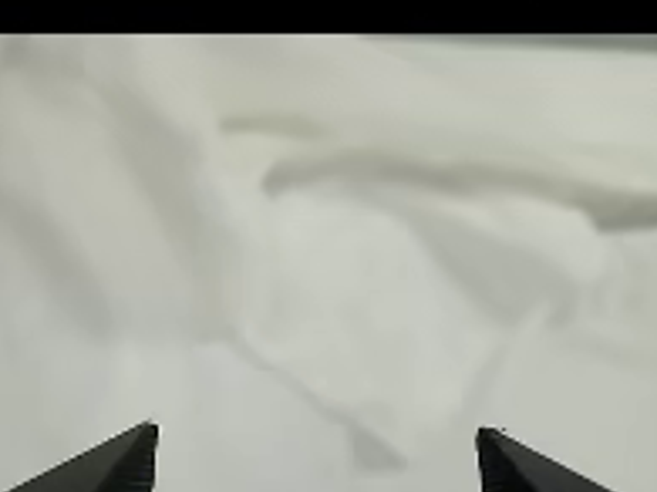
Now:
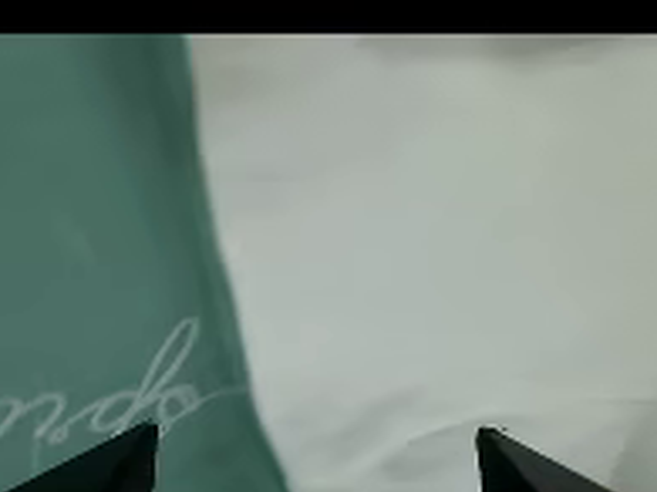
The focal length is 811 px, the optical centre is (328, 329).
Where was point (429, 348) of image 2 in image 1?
out of view
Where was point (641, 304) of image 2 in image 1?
out of view
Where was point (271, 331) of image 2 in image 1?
out of view
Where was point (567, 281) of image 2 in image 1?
out of view
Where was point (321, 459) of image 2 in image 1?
out of view
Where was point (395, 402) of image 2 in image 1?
out of view
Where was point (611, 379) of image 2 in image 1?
out of view
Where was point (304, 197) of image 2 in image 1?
out of view
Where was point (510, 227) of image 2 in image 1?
out of view
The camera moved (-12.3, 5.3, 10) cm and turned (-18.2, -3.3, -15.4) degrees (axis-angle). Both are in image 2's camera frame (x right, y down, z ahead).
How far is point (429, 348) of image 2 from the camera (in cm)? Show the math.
Same point in image 1: out of view, so can't triangulate
Depth by eye ≈ 26.9 cm
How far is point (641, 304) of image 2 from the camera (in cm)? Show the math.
Same point in image 1: out of view, so can't triangulate
Depth by eye ≈ 29.9 cm
